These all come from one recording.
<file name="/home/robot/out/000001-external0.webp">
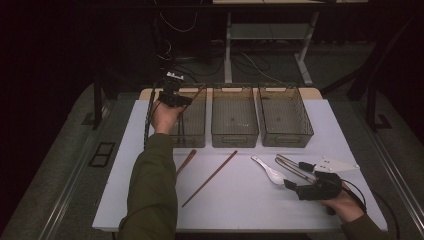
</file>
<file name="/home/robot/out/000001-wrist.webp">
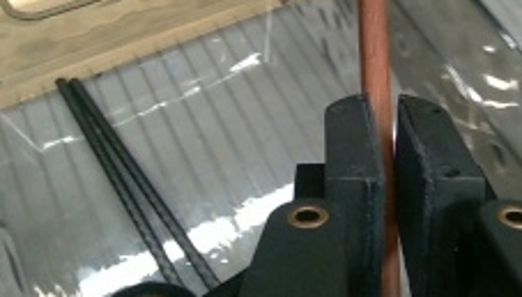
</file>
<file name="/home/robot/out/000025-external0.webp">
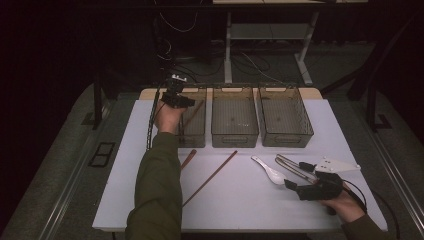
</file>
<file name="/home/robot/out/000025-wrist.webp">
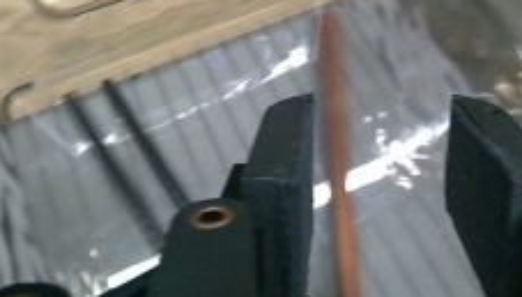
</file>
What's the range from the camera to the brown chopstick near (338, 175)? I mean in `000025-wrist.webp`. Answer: 194 mm
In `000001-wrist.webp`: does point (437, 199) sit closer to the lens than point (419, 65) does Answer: yes
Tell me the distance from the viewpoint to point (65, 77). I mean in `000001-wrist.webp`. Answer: 237 mm
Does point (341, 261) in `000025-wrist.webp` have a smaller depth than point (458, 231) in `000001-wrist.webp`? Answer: no
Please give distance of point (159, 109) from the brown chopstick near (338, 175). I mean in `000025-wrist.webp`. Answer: 78 mm
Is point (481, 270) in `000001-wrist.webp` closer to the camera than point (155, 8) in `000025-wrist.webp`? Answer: yes
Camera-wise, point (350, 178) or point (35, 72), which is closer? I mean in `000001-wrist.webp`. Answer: point (350, 178)
